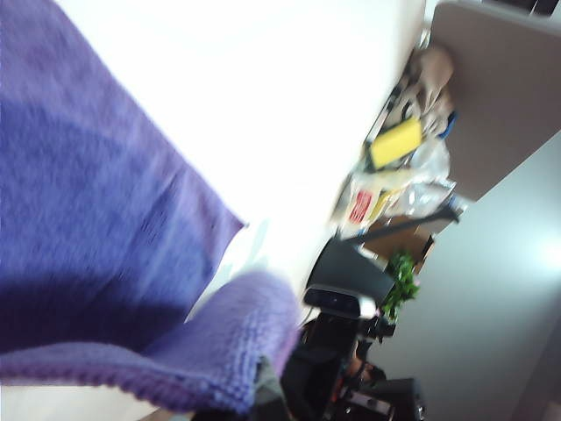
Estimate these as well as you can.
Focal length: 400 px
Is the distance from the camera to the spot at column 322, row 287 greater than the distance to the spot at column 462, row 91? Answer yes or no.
No.
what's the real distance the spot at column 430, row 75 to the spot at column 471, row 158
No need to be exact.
45 cm.
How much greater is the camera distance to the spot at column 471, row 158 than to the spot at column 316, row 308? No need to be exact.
71 cm.
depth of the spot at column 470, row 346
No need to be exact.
414 cm.
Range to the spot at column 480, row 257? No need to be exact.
393 cm.
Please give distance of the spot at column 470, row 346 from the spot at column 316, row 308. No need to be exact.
434 cm.
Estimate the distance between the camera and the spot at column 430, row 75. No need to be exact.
79 cm.
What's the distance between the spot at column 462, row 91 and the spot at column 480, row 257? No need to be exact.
348 cm.
